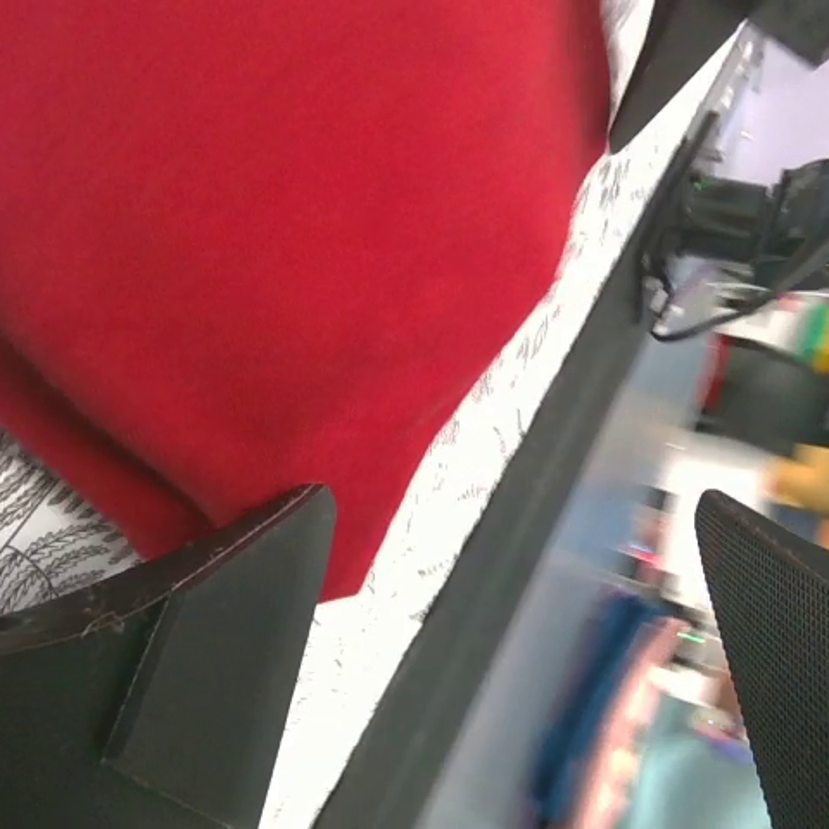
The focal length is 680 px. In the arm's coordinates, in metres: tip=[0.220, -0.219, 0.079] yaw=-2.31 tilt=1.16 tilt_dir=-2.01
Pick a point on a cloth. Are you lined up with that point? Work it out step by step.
Cloth: pixel (239, 306)
Spot straight below the gripper: (360, 456)
Gap right in the picture ≈ -0.024 m
Gap up in the picture ≈ 0.049 m
Picture right, in the arm's axes = (cos(yaw), sin(yaw)) = (cos(-2.31), sin(-2.31)) = (-0.674, -0.739)
Picture up, in the arm's axes = (-sin(yaw), cos(yaw)) = (0.739, -0.674)
Move = gap right × picture right + gap up × picture up = -0.024 × (-0.674, -0.739) + 0.049 × (0.739, -0.674) = (0.052, -0.015) m
Target = tip + move = (0.220, -0.219) + (0.052, -0.015) = (0.272, -0.234) m
Length of the move = √(0.052² + (-0.015)²) = 0.054 m
Lined up (within 0.02 m)? 0.054 ≥ 0.02, so no
